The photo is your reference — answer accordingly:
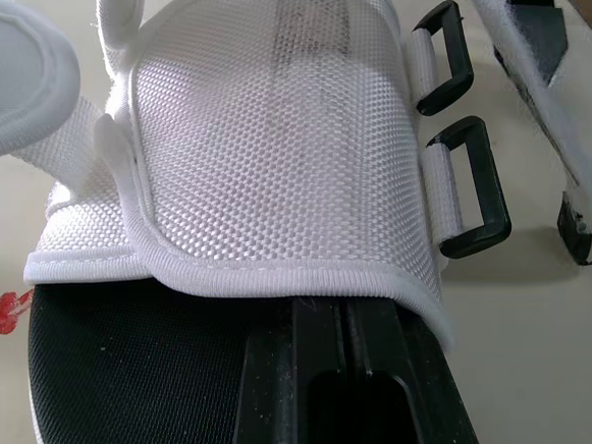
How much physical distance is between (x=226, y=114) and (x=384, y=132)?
0.036 meters

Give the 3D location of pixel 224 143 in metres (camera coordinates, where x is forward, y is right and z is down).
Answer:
(0.087, -0.016, -0.017)

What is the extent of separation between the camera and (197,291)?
2.85 inches

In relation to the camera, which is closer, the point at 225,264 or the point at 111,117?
the point at 225,264

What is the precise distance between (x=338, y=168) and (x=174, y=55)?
6.1cm

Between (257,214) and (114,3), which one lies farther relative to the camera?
(114,3)

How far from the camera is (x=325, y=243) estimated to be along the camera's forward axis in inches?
2.73

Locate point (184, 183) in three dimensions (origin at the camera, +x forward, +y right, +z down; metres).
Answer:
(0.084, -0.023, -0.008)

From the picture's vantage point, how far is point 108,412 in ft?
0.274

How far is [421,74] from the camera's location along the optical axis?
122 millimetres

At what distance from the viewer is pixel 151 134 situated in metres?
0.095

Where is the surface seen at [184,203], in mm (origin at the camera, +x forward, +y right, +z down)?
(81, -23, -4)

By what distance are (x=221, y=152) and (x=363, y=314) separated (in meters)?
0.046

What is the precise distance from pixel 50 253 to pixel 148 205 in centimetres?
3.4

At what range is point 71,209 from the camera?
0.331ft

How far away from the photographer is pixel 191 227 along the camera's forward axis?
7.8cm

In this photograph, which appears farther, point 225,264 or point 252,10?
point 252,10

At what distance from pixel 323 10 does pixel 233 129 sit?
0.141 ft

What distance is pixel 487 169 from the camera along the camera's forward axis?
107mm

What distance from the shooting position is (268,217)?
0.074m
